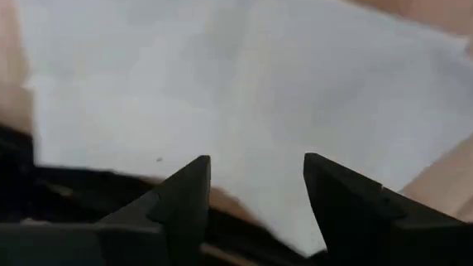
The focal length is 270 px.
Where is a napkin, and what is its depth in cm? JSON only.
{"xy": [240, 92], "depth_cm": 15.8}
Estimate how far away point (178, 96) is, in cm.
16.9
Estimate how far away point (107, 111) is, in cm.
18.8
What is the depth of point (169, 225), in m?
0.06
